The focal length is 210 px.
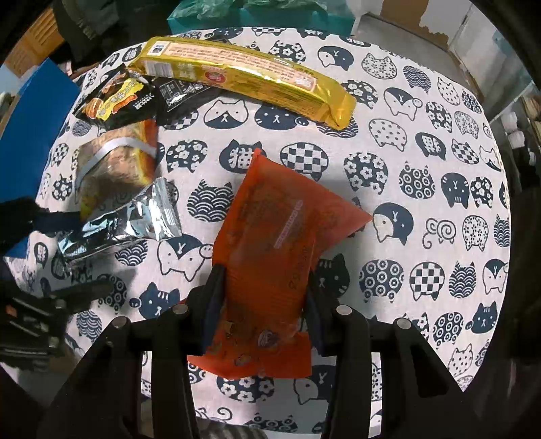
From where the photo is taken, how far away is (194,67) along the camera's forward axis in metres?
0.137

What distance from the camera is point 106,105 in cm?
15.5

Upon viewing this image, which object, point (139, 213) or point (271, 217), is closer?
point (271, 217)

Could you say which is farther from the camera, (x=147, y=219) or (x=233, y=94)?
(x=233, y=94)

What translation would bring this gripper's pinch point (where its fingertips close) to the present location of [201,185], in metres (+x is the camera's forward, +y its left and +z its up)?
(0.038, 0.052, 0.064)

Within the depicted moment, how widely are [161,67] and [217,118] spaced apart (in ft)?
0.258

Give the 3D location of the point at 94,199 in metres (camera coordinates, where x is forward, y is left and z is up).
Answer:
(0.151, 0.159, 0.018)

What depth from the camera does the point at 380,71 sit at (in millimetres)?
159

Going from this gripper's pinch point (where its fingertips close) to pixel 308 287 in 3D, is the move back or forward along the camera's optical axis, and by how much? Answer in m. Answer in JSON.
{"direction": "back", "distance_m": 0.035}

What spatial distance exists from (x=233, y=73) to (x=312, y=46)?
0.112 metres

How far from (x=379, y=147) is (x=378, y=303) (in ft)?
0.438

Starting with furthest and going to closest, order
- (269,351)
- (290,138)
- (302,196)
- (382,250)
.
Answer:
(290,138) > (382,250) > (302,196) > (269,351)

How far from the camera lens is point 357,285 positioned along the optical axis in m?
0.140

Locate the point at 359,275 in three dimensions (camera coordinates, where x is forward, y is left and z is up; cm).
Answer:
(14.2, -7.4, -4.3)

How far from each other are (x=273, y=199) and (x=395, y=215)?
0.108 metres

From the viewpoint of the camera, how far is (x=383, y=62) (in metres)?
0.155

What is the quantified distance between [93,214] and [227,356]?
0.177 m

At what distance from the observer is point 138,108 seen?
0.544 feet

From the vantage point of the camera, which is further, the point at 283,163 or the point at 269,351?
the point at 283,163

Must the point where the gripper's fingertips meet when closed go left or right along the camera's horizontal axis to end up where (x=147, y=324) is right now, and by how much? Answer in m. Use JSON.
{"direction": "left", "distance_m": 0.048}

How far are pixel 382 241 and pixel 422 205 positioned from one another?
2.14 inches

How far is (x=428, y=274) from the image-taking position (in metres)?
0.132

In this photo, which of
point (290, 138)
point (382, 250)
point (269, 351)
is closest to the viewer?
point (269, 351)

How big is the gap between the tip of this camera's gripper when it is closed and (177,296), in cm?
7.2

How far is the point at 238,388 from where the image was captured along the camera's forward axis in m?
0.112

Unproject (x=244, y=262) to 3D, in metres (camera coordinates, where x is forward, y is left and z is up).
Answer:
(0.102, 0.009, -0.022)

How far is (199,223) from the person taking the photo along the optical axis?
160 mm
